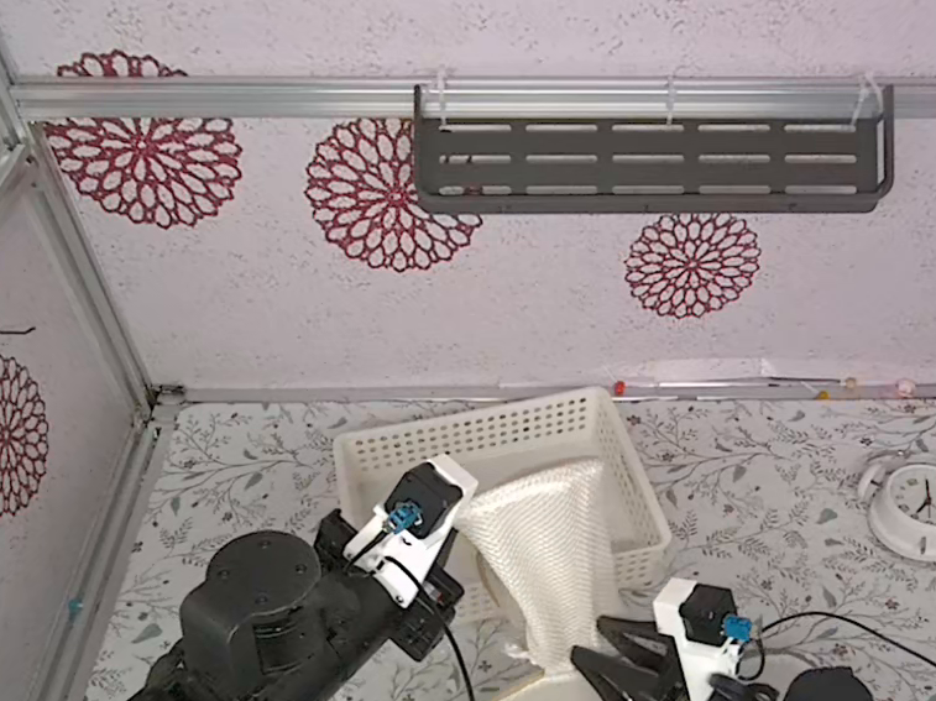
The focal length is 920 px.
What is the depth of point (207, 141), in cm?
100.1
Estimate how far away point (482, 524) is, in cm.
59.6
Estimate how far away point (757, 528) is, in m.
1.103
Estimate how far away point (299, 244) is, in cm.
110.2
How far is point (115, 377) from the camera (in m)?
1.223
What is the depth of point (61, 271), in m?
1.080
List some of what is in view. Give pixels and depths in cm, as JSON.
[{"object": "white round alarm clock", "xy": [920, 512], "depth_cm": 105.8}]
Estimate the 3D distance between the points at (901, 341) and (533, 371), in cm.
49.8
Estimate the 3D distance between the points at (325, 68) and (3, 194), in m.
0.344
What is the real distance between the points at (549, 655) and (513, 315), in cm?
61.6
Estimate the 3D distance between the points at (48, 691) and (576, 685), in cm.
64.8
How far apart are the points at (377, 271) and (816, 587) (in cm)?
64.8
